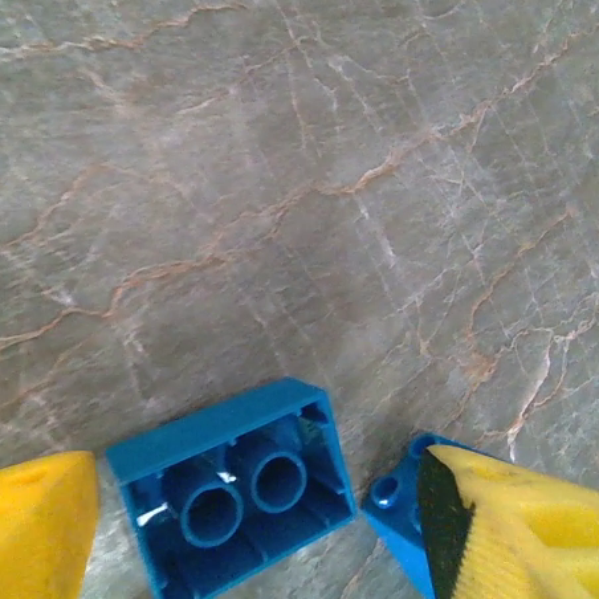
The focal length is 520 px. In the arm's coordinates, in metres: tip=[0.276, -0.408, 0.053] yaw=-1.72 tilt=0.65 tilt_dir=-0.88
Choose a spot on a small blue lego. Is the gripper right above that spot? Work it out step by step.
Small blue lego: at (237, 483)
Where the gripper would land: (214, 446)
Offset right in the image ≈ 0.005 m
Offset up in the image ≈ -0.009 m
Image right, in the arm's axes = (cos(yaw), sin(yaw)) = (cos(-1.72), sin(-1.72)) = (-0.149, -0.989)
Image up, in the arm's axes = (-sin(yaw), cos(yaw)) = (0.989, -0.149)
Move = offset right · image right + offset up · image up = 0.005 · (-0.149, -0.989) + (-0.009) · (0.989, -0.149) = (-0.010, -0.004) m
New position = tip + move = (0.276, -0.408) + (-0.010, -0.004) = (0.266, -0.412) m
Distance to move = √((-0.010)² + (-0.004)²) = 0.011 m
Lined up (within 0.02 m)? 0.011 < 0.02, so yes
